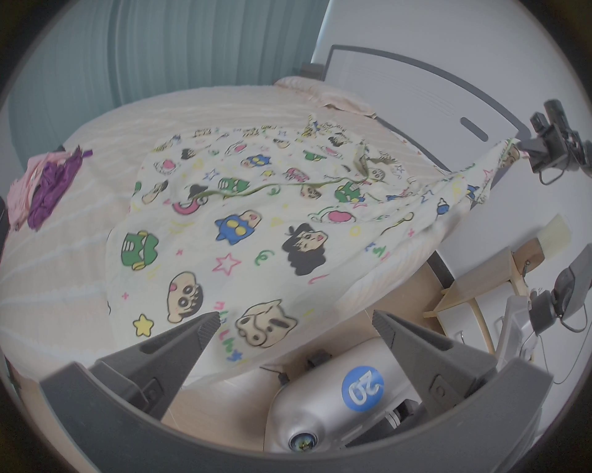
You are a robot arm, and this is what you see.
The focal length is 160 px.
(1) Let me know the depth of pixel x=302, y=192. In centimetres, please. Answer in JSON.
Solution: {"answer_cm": 22.5}
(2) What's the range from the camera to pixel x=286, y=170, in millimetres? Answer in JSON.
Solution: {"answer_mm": 269}
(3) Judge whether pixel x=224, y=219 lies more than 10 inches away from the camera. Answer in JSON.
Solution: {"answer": false}
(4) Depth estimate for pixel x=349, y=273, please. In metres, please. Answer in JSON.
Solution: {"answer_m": 0.181}
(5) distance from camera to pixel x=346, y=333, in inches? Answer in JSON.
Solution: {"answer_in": 20.7}
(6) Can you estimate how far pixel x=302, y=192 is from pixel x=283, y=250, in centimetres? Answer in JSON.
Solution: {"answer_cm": 9.5}
